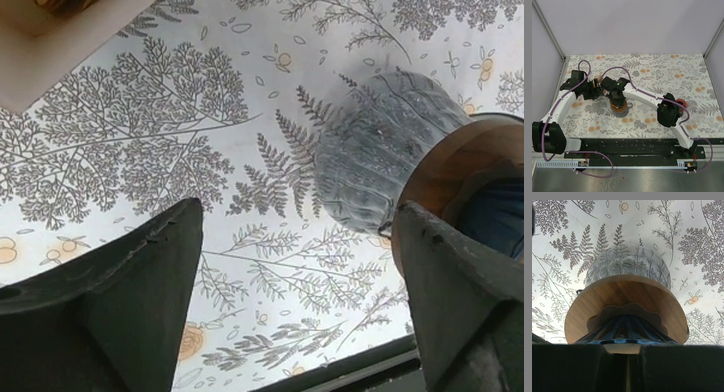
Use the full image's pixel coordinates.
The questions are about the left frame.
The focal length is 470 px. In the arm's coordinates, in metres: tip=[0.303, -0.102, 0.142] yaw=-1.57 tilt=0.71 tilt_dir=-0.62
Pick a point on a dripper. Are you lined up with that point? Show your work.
Dripper: pixel (505, 209)
Where the gripper would land if lowered straight down: (195, 117)
Offset right in the image ≈ 0.099 m
Offset up in the image ≈ -0.020 m
Image right, in the arm's axes = (cos(yaw), sin(yaw)) = (cos(-1.57), sin(-1.57)) = (0.001, -1.000)
Image up, in the arm's axes = (-sin(yaw), cos(yaw)) = (1.000, 0.001)
Move = offset right × image right + offset up × image up = 0.099 × (0.001, -1.000) + (-0.020) × (1.000, 0.001) = (-0.020, -0.099) m
Goal = tip + move = (0.303, -0.102) + (-0.020, -0.099) = (0.283, -0.201) m
Length of the move = √((-0.020)² + (-0.099)²) = 0.101 m
Lined up (within 0.02 m)? 0.101 ≥ 0.02, so no
